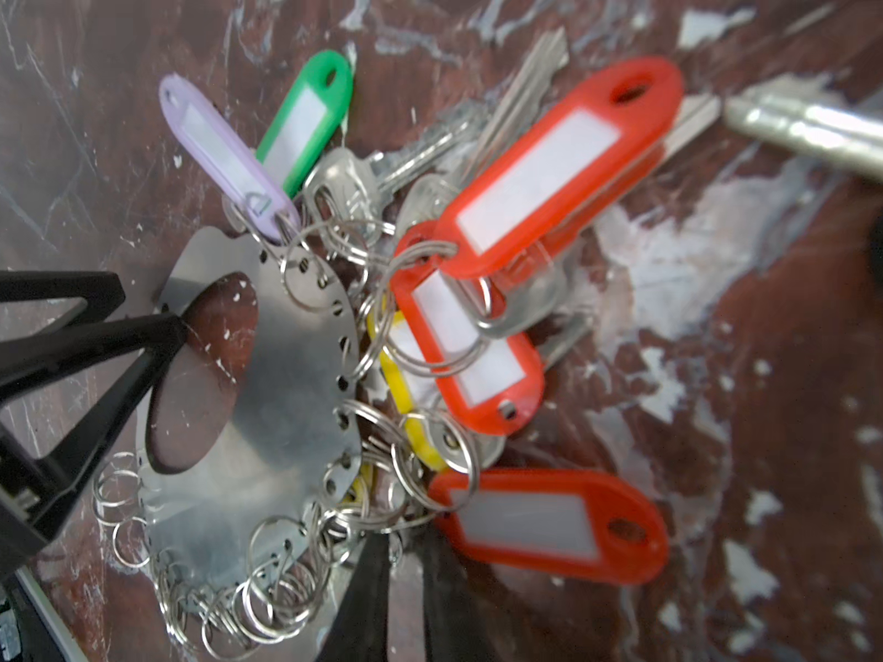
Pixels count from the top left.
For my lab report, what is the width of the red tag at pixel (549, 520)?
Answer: Probably around 2.1cm.
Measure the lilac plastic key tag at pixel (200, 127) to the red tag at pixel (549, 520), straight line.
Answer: Somewhere around 12.6cm.
